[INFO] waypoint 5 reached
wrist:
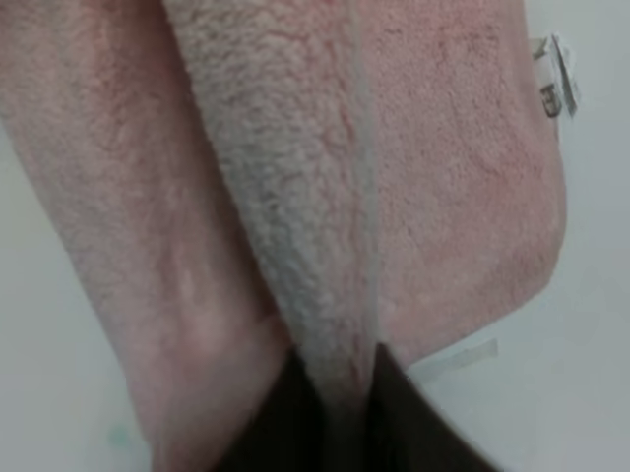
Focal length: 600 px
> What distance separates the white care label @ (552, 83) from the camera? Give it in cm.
20 cm
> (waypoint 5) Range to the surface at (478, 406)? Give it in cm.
24 cm
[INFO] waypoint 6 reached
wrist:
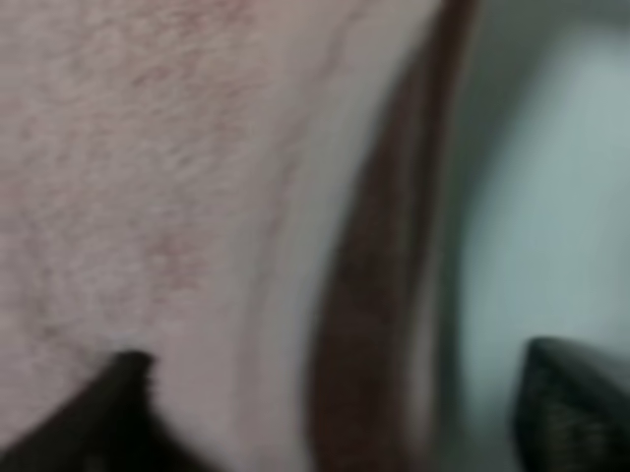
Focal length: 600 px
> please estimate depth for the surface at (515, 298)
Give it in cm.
11 cm
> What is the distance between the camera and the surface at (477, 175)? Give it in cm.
11 cm
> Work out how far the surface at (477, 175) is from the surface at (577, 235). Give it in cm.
2 cm
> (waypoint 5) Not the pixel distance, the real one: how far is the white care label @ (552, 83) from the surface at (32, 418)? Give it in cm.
21 cm
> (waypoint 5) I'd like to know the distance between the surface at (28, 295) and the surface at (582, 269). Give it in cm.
19 cm
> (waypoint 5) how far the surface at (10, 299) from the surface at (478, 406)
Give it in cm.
17 cm
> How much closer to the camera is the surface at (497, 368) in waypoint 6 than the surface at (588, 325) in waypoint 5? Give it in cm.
12 cm
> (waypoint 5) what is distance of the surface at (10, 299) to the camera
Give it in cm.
19 cm
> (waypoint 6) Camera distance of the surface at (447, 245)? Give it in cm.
11 cm
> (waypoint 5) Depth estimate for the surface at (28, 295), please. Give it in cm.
19 cm
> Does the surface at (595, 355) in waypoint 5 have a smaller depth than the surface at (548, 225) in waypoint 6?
no
